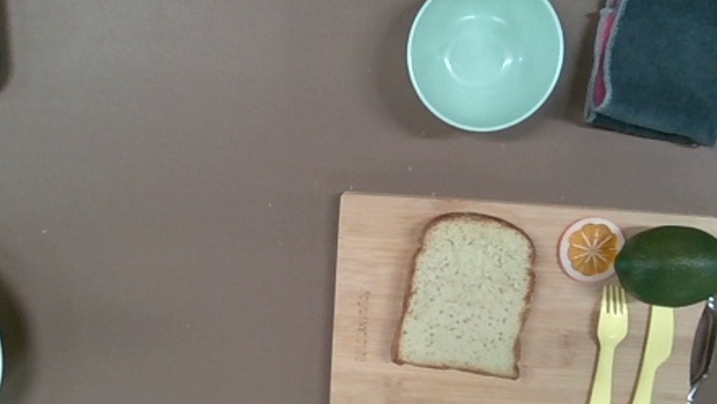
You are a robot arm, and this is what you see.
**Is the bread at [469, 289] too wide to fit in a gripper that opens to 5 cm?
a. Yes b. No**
a

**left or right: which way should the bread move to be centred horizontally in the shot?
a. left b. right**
a

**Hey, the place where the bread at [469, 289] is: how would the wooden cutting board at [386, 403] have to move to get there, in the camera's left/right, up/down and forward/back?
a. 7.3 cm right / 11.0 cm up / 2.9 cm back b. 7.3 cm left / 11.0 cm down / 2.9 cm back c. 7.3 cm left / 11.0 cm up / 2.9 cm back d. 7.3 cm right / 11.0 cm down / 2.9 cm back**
a

